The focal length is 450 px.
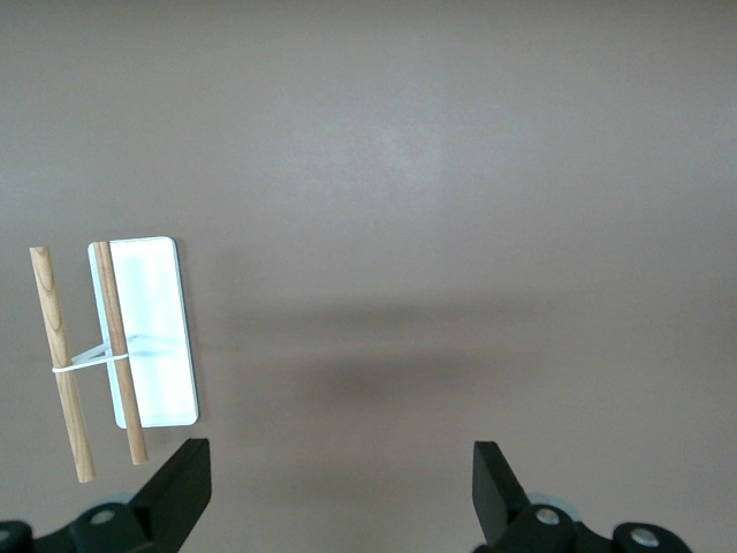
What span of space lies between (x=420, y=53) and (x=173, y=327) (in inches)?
17.13

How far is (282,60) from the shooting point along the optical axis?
500 millimetres

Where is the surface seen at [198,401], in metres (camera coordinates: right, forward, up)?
(-0.222, 0.570, -0.154)

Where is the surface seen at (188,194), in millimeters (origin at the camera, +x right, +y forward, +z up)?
(-218, 528, 104)

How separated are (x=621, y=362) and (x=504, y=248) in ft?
0.666

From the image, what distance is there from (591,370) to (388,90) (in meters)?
0.412

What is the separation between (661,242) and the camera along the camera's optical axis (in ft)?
1.696

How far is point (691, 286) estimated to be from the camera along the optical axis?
20.62 inches

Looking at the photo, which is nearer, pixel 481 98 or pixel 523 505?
pixel 523 505

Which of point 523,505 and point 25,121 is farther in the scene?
point 25,121

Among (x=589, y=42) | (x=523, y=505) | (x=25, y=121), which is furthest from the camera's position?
(x=25, y=121)

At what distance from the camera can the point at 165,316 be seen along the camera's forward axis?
1.795 ft

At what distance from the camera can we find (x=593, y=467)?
56.5cm

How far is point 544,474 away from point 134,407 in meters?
0.496

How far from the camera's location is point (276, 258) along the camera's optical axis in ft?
1.762

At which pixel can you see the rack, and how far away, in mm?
(144, 334), 552 mm

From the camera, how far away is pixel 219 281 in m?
0.544

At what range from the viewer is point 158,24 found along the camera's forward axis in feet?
1.637
